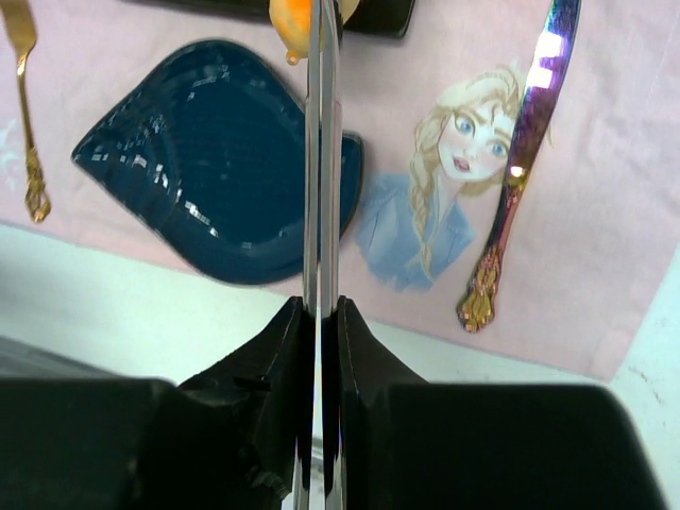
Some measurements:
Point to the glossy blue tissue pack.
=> I'd need a view that shows the glossy blue tissue pack, and this one doesn't.
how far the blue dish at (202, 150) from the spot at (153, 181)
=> Just about 4.6 centimetres.
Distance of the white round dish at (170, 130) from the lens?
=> I can't spot any white round dish.
